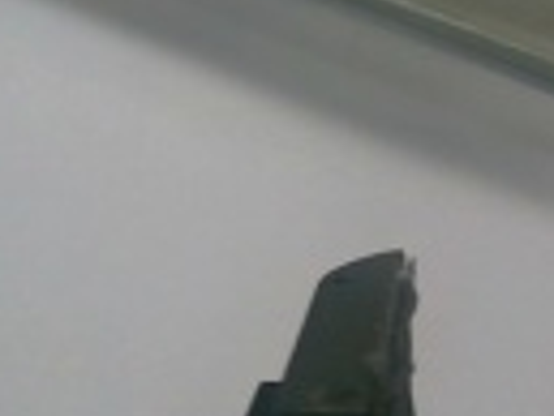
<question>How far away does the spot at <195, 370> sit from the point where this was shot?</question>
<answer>24 cm</answer>
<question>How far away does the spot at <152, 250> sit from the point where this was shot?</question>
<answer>26 cm</answer>
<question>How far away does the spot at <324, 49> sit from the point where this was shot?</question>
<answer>29 cm</answer>
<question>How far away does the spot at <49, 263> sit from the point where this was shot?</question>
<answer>26 cm</answer>
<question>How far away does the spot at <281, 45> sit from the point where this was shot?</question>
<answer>29 cm</answer>
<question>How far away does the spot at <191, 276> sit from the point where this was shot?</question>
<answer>25 cm</answer>
